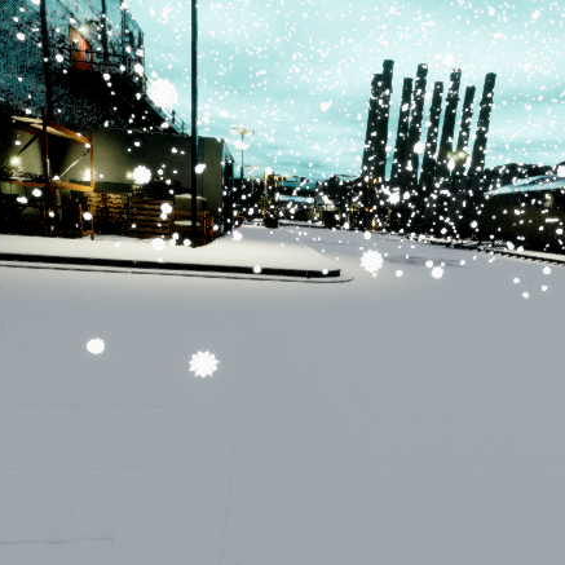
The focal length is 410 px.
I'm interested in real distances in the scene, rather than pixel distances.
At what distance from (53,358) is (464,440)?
156 inches

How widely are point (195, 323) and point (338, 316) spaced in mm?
2372

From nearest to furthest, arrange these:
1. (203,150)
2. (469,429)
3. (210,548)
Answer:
(210,548) < (469,429) < (203,150)

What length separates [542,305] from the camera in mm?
9130

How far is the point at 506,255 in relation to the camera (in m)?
28.3

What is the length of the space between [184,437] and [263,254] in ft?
39.2

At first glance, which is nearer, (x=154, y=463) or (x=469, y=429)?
(x=154, y=463)

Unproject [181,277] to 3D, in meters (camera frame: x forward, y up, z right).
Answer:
(10.12, 0.07, -2.34)

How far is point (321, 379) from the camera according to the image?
4041mm

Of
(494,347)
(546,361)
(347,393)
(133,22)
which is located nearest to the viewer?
(347,393)

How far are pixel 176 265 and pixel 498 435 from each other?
8907 millimetres

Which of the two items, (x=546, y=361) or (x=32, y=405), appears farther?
(x=546, y=361)

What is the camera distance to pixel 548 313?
821 cm

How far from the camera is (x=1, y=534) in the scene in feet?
6.48

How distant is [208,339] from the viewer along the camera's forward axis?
523 centimetres

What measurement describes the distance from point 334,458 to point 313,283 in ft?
25.5

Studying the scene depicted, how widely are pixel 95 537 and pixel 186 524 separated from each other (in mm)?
417

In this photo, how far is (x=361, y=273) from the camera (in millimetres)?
13079

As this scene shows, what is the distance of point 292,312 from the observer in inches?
277

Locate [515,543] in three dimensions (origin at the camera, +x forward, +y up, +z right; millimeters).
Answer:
(1934, -1360, 1211)

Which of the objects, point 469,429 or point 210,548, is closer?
point 210,548

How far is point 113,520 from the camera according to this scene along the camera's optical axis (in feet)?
6.78

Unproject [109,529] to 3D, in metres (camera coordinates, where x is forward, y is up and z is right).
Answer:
(2.00, -1.22, -0.84)
